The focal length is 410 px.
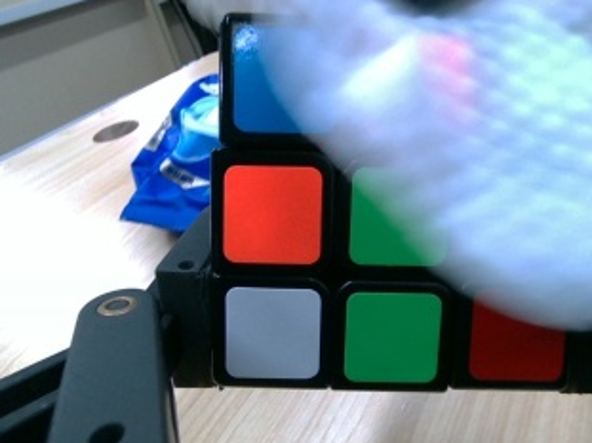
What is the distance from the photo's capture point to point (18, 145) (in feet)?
4.68

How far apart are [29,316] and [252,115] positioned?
0.777 feet

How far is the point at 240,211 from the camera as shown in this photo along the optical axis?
73 millimetres

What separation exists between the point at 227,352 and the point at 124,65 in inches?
72.83

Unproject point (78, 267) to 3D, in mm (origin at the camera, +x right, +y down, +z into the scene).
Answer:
(-137, 29, 272)

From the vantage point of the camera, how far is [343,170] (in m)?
0.07

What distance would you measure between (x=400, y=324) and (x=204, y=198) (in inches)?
7.63

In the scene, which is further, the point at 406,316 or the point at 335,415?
the point at 335,415

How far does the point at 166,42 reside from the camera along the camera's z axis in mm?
1785

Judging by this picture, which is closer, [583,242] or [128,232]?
[583,242]

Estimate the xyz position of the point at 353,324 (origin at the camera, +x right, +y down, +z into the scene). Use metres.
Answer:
(0.010, 0.018, 0.073)

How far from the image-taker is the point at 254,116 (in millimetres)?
70

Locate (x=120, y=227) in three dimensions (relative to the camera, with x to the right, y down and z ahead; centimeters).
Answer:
(-12.2, 0.4, 29.9)

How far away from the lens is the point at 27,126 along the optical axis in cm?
144.1

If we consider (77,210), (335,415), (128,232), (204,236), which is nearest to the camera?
(204,236)

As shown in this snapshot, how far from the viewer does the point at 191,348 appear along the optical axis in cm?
7.7

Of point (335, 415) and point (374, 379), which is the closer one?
point (374, 379)

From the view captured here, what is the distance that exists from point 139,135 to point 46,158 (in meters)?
0.10

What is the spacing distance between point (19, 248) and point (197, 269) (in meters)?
0.29

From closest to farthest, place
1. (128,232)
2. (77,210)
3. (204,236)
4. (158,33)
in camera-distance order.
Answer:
1. (204,236)
2. (128,232)
3. (77,210)
4. (158,33)

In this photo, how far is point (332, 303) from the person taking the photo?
0.07 m

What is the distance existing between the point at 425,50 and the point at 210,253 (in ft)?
0.18

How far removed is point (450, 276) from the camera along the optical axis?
70 mm
